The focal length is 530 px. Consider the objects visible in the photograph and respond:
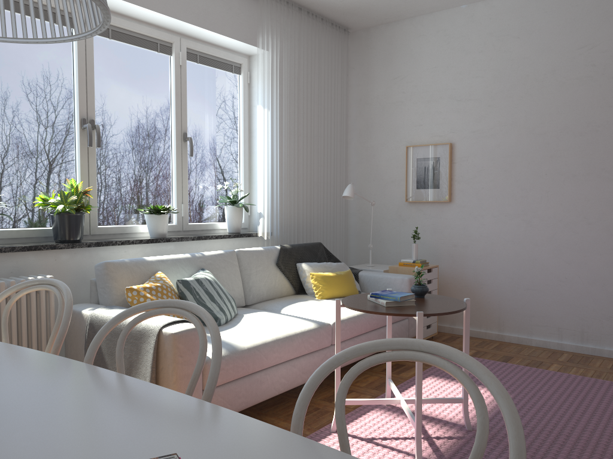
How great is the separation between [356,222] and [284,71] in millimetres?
1699

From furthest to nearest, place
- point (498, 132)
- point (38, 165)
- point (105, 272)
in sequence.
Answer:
point (498, 132), point (38, 165), point (105, 272)

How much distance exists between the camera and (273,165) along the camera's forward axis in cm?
440

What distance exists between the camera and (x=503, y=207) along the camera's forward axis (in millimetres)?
4502

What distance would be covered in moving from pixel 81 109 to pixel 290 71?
182 centimetres

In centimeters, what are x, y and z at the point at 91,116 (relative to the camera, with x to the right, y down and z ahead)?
(-139, -79, 343)

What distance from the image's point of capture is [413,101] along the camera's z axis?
496cm

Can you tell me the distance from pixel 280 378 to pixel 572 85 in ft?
10.5

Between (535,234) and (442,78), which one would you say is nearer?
(535,234)

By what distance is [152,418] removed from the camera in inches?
37.1

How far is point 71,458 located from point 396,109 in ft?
15.5

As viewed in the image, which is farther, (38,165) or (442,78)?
(442,78)

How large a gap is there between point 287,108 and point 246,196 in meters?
0.83

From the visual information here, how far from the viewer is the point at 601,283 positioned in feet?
13.4

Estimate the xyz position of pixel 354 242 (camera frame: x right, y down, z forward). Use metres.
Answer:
(0.49, 0.04, 5.43)

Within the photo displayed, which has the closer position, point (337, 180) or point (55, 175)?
point (55, 175)

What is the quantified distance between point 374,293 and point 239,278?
1359mm

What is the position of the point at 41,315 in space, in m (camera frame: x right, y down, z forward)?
(-1.39, 0.40, 2.79)

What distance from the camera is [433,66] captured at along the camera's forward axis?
15.8 feet

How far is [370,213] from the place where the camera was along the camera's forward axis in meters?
5.30

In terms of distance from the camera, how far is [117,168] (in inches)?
143

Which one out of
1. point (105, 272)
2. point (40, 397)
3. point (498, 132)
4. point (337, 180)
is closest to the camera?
point (40, 397)

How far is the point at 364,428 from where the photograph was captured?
2.73 meters
